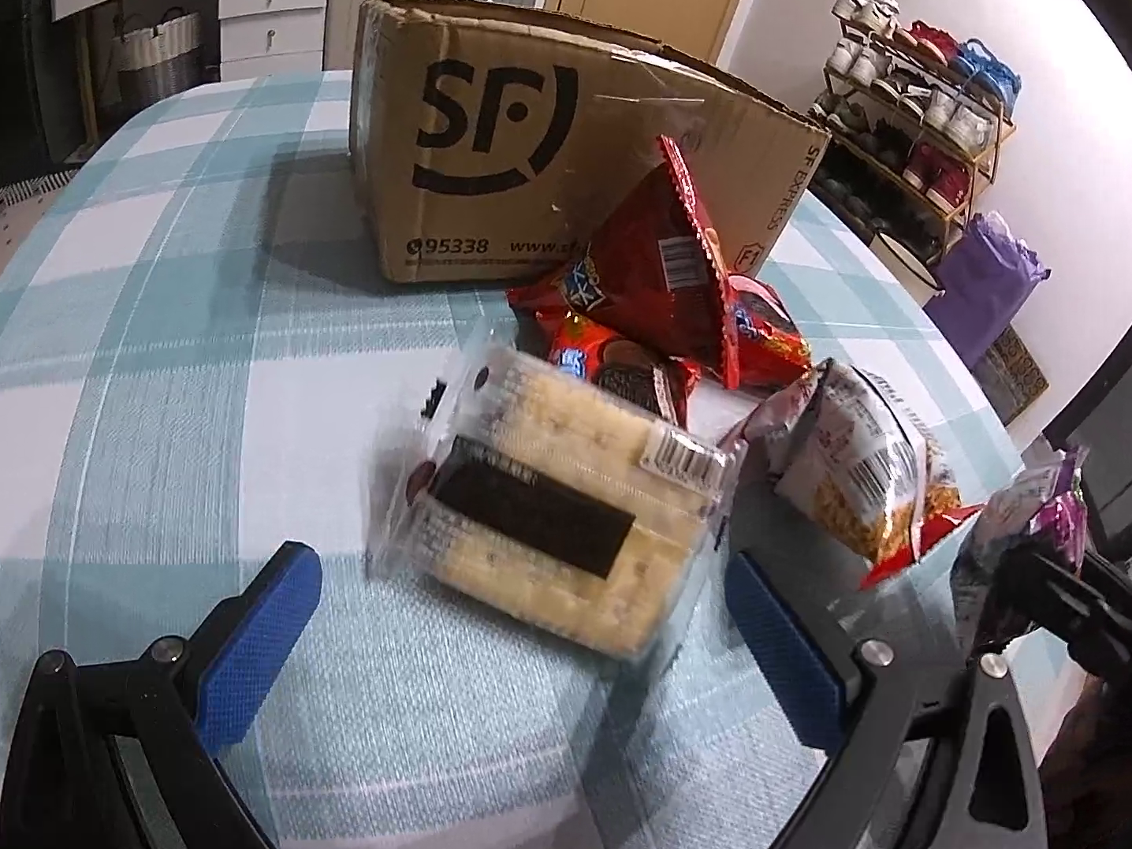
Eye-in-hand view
Before I pick it up, is the cracker pack wider than 0.11 m? (yes/no)
Answer:
No
Please report the distance between the lens and the cracker pack. A rough figure will do.
Answer:
The cracker pack sits about 0.12 m away.
